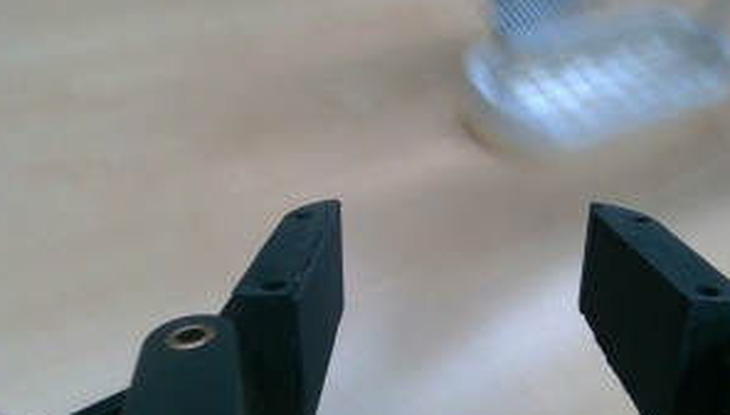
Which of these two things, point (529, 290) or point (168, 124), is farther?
point (168, 124)

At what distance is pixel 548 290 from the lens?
19.1 cm

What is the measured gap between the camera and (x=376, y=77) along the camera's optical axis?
0.908ft

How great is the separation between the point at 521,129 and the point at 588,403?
125 millimetres

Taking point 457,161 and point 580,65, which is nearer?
point 457,161

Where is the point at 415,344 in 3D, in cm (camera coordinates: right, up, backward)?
(1.7, -4.5, -17.6)

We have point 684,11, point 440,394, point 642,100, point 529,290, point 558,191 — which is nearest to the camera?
point 440,394

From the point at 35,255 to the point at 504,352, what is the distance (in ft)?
0.543

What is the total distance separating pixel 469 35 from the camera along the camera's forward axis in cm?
31.1

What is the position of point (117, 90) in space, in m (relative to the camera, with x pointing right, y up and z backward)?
(-0.116, 0.055, -0.261)

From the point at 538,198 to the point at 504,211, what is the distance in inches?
0.70

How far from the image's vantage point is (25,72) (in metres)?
0.267

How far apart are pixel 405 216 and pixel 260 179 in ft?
0.204

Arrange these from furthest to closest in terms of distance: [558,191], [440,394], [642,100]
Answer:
[642,100]
[558,191]
[440,394]

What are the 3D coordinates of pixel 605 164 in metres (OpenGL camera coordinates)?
(0.112, 0.020, -0.239)

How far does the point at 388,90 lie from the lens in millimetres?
271

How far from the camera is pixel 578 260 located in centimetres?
20.0

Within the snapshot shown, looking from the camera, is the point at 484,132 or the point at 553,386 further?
the point at 484,132

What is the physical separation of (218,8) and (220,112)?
97 mm

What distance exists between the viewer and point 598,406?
162 millimetres

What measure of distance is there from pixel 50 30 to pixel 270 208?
0.575 ft

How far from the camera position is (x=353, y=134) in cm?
24.6

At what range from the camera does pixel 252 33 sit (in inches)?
11.81
